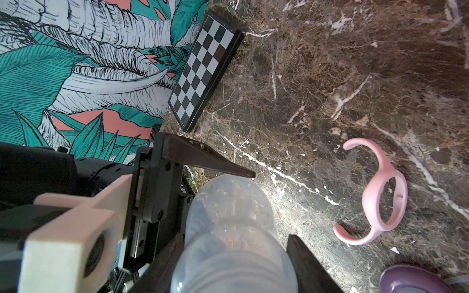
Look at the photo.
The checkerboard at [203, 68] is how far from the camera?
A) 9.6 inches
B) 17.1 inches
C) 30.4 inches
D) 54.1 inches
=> B) 17.1 inches
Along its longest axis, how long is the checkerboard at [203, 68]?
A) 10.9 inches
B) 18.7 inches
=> A) 10.9 inches
